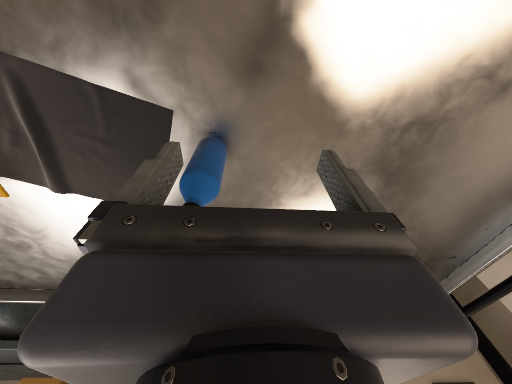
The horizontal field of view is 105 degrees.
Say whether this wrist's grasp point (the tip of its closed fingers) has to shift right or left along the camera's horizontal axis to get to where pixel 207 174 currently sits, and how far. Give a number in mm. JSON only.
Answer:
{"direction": "left", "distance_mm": 75}

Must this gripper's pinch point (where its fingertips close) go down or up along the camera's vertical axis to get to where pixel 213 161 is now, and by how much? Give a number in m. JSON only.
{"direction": "up", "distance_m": 0.026}

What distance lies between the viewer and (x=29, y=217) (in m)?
0.564

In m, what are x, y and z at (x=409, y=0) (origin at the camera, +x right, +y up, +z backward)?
(0.239, 0.298, -0.309)

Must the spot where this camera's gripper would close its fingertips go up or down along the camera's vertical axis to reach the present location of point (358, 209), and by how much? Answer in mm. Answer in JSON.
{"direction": "down", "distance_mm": 38}

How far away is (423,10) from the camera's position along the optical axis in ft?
1.039

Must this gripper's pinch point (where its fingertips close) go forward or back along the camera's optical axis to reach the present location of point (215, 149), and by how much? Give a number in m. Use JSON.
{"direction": "forward", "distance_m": 0.229}

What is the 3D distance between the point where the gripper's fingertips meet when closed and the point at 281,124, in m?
0.290

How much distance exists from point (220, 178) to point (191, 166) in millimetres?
52

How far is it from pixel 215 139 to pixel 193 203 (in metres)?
0.190

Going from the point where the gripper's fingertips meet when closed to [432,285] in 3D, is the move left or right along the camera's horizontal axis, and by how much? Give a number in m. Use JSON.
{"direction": "right", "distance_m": 0.054}

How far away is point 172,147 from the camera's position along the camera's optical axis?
0.469 feet

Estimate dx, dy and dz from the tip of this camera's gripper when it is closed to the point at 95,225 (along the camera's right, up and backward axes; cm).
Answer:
(-6.1, -4.2, 8.2)

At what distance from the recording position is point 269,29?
1.072 ft

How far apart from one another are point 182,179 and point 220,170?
7.1cm

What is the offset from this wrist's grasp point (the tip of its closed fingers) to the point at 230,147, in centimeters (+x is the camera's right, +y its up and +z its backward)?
(-5.5, 7.2, -28.8)

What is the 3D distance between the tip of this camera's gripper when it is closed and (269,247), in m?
0.107

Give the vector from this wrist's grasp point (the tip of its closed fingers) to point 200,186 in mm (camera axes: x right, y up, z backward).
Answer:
(-82, -20, -145)

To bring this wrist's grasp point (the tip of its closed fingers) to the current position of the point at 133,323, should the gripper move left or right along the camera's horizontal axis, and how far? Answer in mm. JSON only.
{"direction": "left", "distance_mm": 25}

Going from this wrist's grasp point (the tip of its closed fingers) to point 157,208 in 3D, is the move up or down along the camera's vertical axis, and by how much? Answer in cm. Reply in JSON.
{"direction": "down", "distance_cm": 3.5}
